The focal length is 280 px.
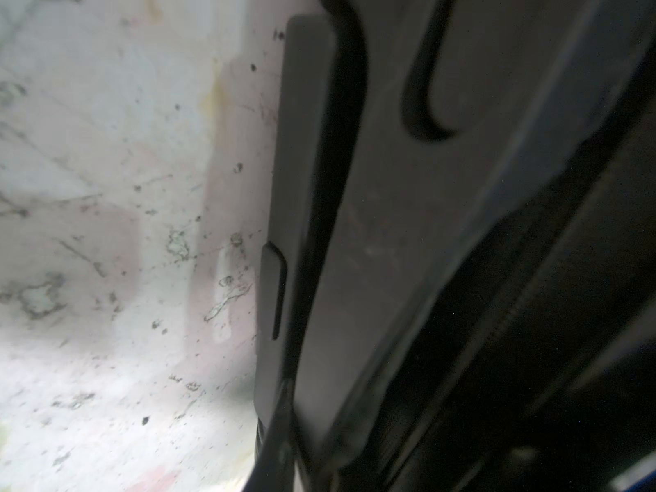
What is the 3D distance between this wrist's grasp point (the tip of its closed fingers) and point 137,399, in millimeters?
77

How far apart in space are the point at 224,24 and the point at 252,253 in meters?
0.078

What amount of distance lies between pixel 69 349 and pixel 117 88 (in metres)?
0.075

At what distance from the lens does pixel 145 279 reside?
0.292 feet

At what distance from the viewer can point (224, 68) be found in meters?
0.077

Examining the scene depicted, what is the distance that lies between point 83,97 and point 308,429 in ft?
0.304

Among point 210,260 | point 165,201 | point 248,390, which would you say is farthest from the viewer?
point 248,390

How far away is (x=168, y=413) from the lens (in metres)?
0.131

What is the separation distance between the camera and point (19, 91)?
0.050 metres

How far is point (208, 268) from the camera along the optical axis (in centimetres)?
10.8

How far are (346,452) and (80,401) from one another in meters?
0.095

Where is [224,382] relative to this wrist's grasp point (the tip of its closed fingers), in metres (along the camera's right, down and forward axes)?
(-0.053, 0.023, 0.058)

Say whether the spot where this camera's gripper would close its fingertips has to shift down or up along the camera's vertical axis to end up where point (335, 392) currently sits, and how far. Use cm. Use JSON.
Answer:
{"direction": "up", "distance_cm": 1.7}

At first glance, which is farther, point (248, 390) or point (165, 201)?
point (248, 390)

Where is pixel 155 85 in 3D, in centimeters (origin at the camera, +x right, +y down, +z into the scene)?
(-4.4, -3.8, 6.7)

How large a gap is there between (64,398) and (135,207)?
0.067 metres

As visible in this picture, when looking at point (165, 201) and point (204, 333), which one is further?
point (204, 333)

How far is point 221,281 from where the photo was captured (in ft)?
0.382

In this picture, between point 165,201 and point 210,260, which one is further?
point 210,260

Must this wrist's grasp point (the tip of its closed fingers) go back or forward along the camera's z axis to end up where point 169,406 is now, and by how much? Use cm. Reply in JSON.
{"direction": "forward", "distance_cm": 3.3}

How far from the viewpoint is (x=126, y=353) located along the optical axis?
97 mm

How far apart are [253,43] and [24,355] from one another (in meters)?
0.107

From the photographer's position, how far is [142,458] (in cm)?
13.1

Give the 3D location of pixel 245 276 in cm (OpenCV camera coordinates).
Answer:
(-3.9, 1.3, 12.7)

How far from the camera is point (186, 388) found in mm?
132

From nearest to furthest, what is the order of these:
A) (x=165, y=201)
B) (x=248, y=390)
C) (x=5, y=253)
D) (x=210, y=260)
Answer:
(x=5, y=253), (x=165, y=201), (x=210, y=260), (x=248, y=390)

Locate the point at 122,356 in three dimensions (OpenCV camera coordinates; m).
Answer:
(-0.075, 0.038, 0.097)
